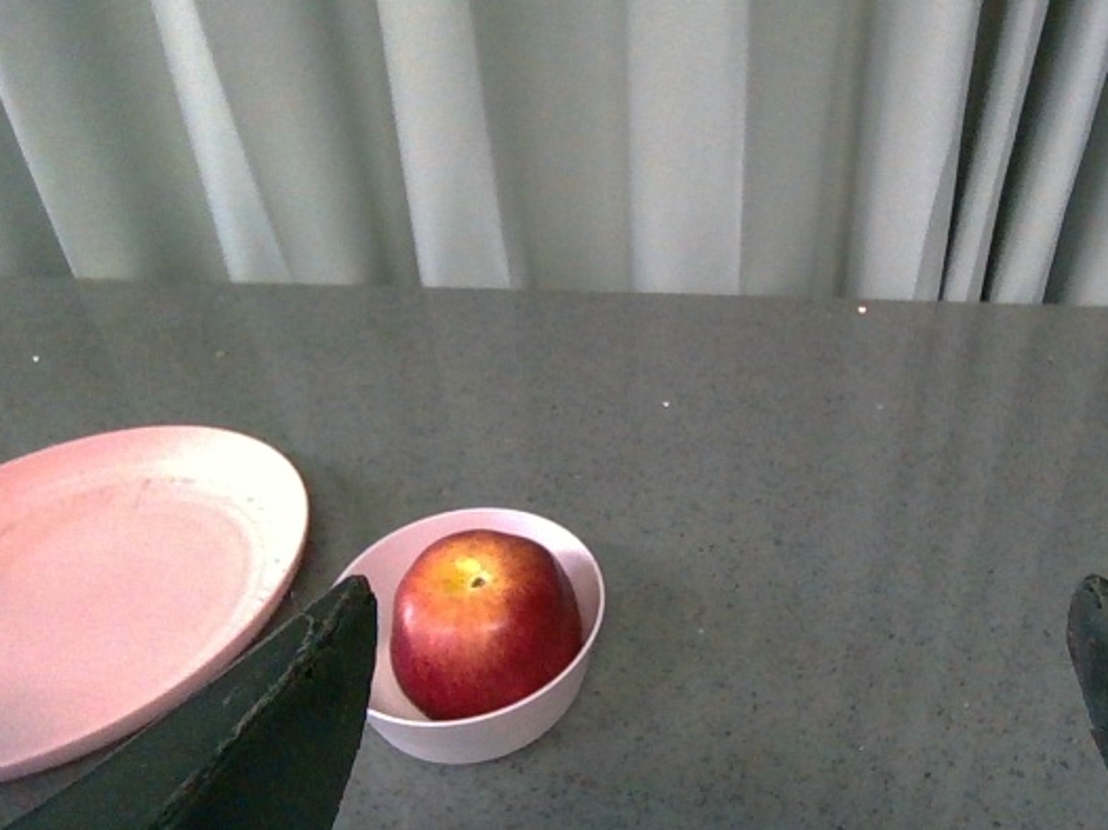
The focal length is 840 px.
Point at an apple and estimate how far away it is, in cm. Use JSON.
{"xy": [487, 628], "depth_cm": 33.6}
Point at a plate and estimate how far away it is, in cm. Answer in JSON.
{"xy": [140, 548], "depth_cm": 46.2}
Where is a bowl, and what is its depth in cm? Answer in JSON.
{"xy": [487, 738], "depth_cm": 34.0}
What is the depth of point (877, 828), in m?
0.325
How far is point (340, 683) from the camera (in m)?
0.089
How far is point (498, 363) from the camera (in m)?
0.648
